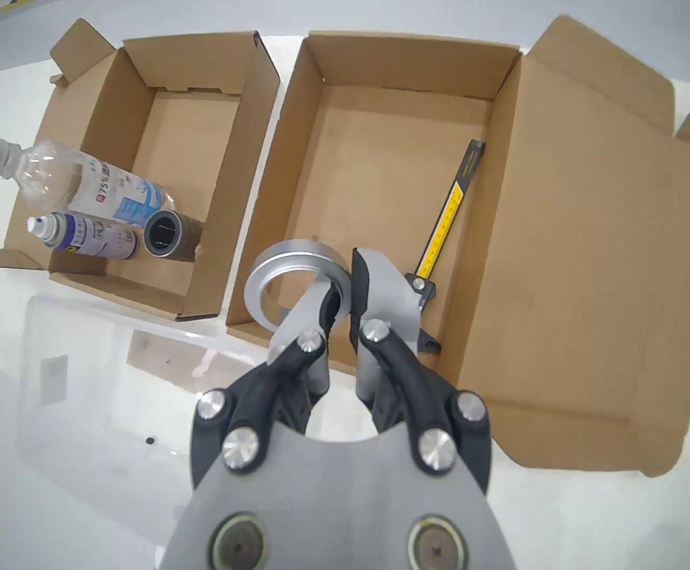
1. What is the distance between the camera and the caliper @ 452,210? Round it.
27 cm
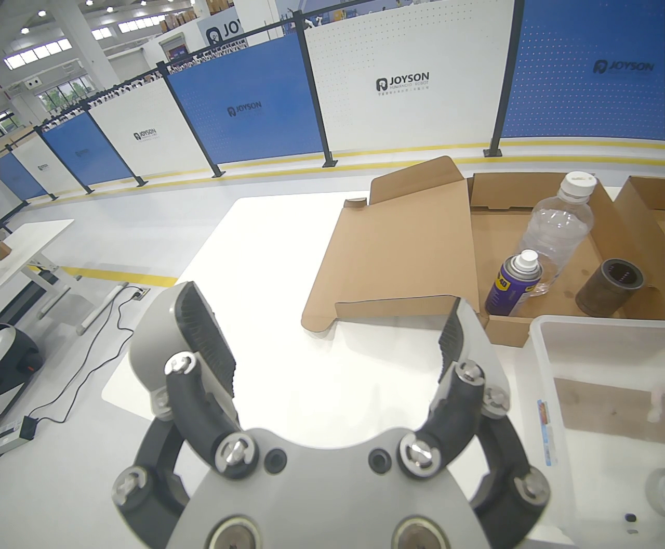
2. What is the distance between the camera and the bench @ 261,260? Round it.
56 cm
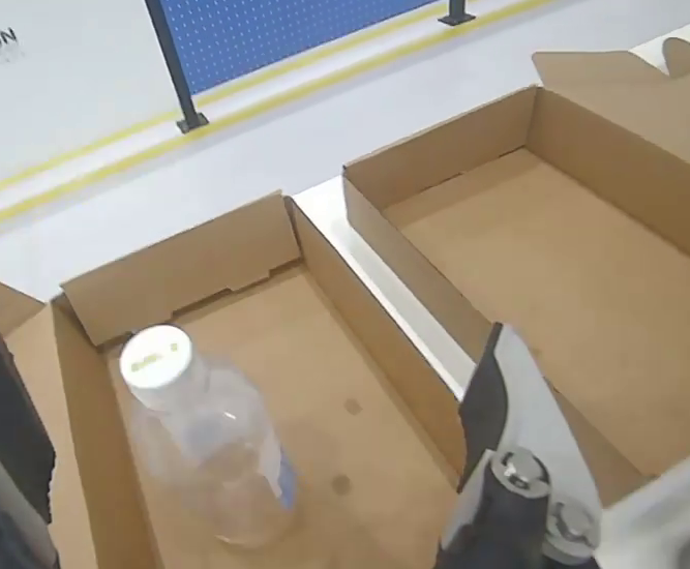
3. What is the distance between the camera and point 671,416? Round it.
35 cm
